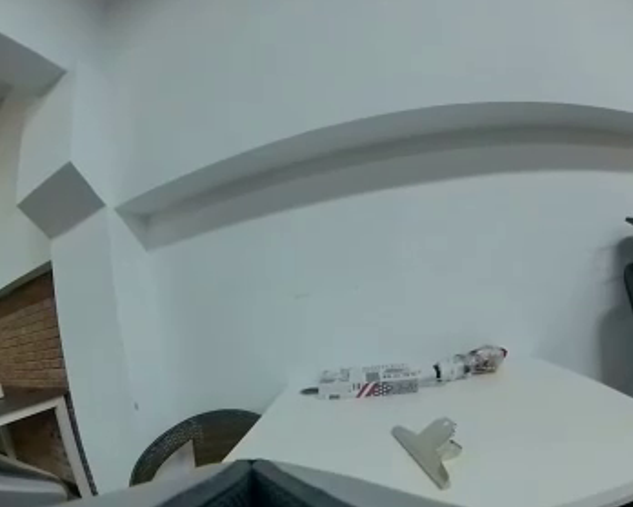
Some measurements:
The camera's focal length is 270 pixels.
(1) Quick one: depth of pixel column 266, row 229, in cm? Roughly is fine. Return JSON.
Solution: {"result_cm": 93}
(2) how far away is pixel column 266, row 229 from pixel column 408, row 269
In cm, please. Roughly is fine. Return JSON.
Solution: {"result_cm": 47}
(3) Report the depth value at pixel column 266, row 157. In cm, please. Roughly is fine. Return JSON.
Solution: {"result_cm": 87}
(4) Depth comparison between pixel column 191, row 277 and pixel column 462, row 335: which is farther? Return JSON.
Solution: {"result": "pixel column 191, row 277"}
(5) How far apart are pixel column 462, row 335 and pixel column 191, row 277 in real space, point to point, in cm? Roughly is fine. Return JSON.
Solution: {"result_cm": 93}
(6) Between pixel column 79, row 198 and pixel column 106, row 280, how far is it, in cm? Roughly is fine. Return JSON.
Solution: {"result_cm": 34}
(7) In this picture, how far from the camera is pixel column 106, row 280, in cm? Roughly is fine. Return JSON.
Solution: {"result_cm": 78}
